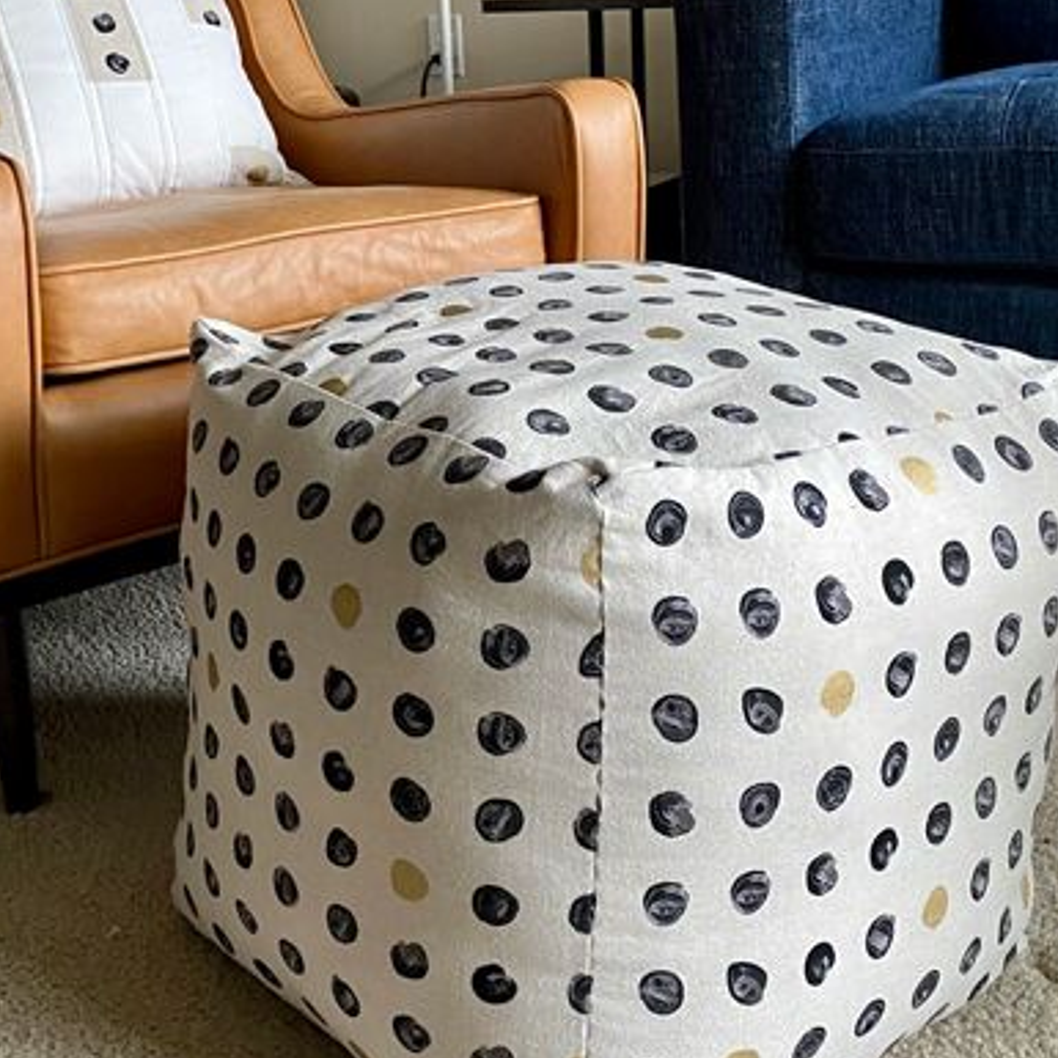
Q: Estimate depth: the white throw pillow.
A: ~2.70 m
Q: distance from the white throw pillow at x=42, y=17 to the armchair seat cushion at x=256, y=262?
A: ~0.42 m
